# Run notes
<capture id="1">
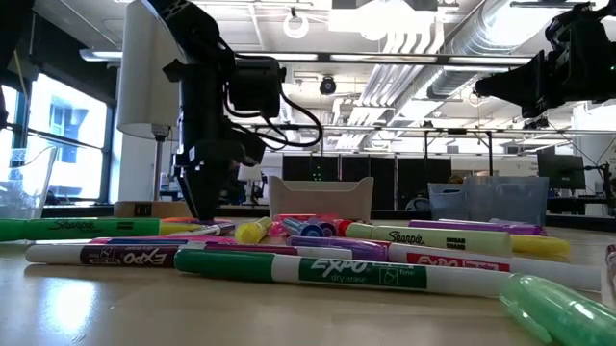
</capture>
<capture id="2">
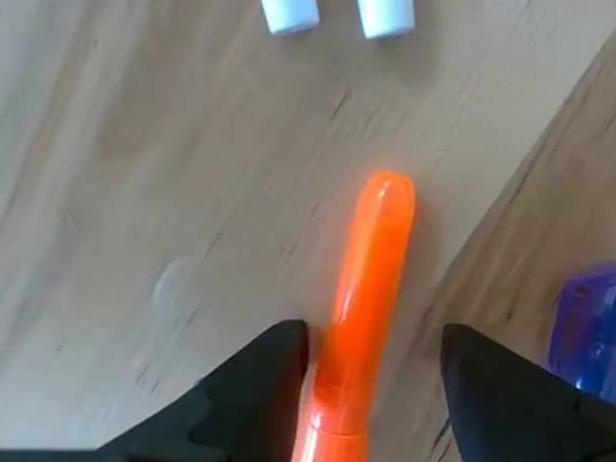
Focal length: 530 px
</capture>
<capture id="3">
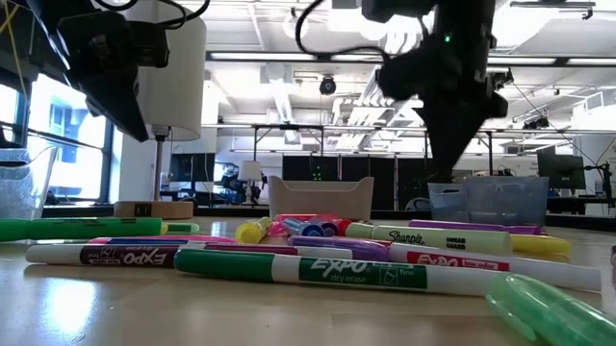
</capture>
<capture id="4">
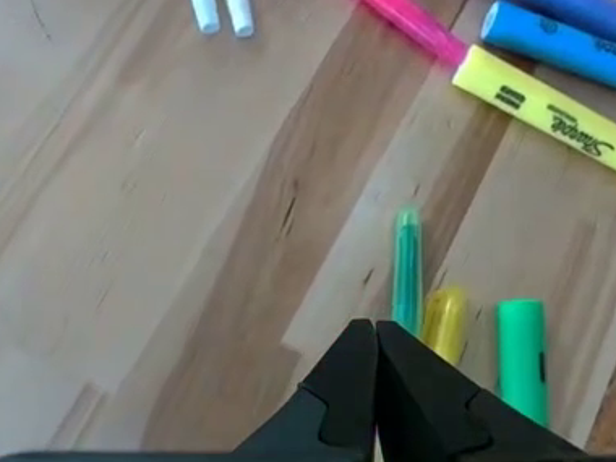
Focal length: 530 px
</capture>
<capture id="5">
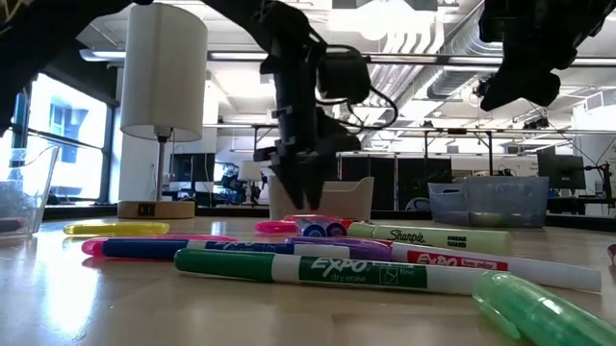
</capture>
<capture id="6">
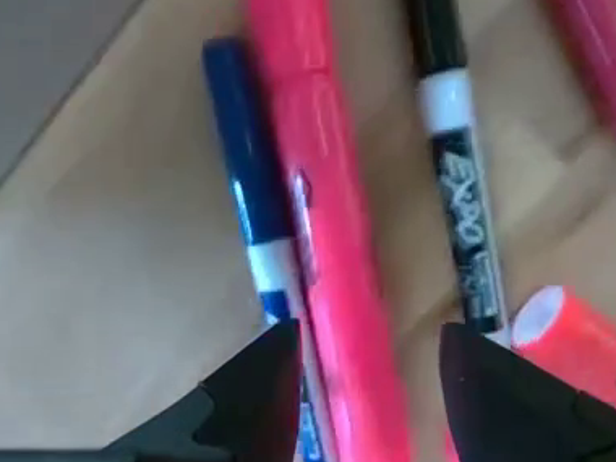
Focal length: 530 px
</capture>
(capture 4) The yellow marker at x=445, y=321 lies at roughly twenty-one centimetres from the camera.
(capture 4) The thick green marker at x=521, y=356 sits twenty centimetres from the camera.
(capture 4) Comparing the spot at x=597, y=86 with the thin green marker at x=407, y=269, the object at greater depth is the spot at x=597, y=86.
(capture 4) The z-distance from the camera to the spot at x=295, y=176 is twenty-two centimetres.
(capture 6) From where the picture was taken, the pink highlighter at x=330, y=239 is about twelve centimetres away.
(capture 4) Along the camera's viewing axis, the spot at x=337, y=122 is twenty-three centimetres out.
